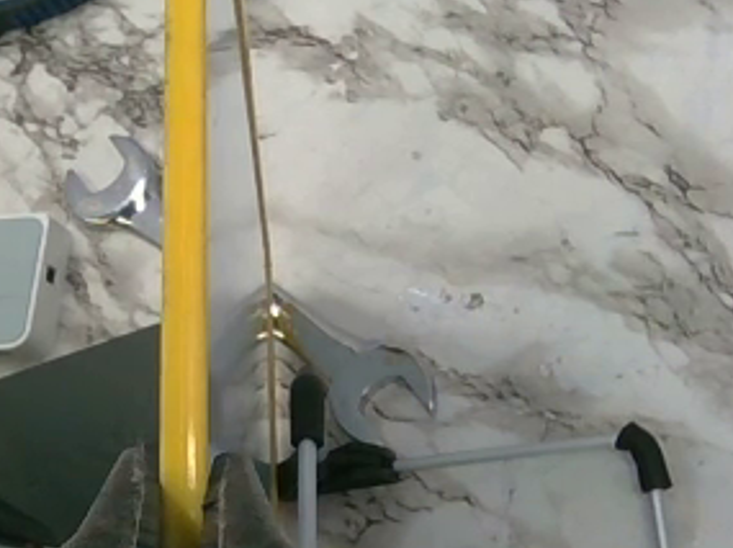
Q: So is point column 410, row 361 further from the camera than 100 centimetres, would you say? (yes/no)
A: no
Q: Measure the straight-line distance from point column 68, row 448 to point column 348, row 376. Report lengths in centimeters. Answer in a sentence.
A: Measured point to point, point column 68, row 448 and point column 348, row 376 are 12.6 centimetres apart.
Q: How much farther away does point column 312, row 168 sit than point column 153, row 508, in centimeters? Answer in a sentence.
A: Point column 312, row 168 is more remote from the camera than point column 153, row 508 by 35.8 centimetres.
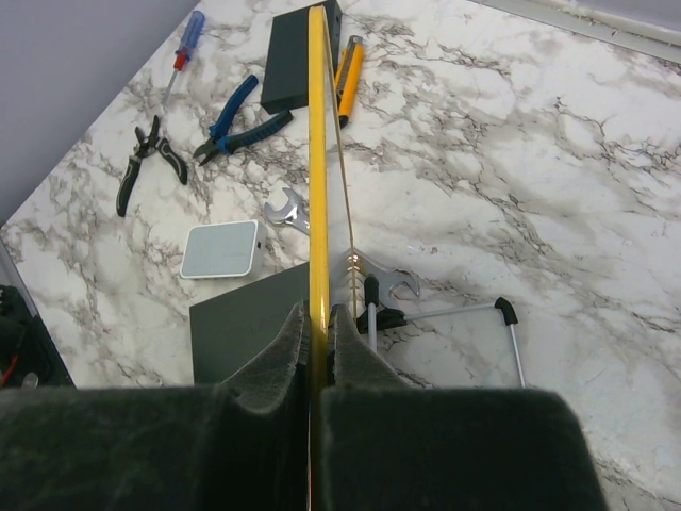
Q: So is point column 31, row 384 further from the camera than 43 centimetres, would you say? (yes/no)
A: yes
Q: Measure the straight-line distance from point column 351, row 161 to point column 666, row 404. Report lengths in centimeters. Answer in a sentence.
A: Measured point to point, point column 351, row 161 and point column 666, row 404 are 37.7 centimetres apart.
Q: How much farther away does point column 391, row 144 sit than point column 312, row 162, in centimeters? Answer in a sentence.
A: Point column 391, row 144 is more remote from the camera than point column 312, row 162 by 34.0 centimetres.
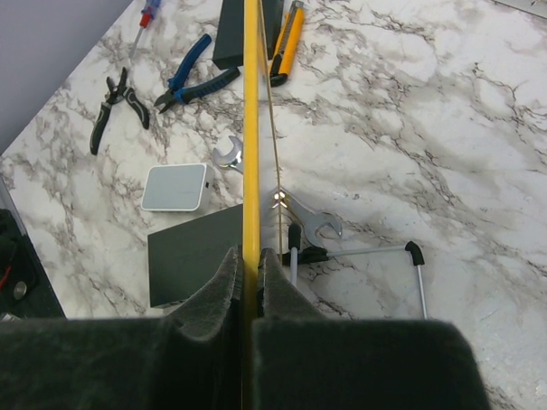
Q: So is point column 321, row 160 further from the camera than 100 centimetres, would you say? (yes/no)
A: no
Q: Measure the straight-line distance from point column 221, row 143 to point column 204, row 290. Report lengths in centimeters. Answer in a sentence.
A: Measured point to point, point column 221, row 143 and point column 204, row 290 are 43.6 centimetres apart.
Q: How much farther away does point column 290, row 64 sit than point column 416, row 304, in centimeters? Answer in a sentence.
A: Point column 290, row 64 is more remote from the camera than point column 416, row 304 by 14.7 centimetres.
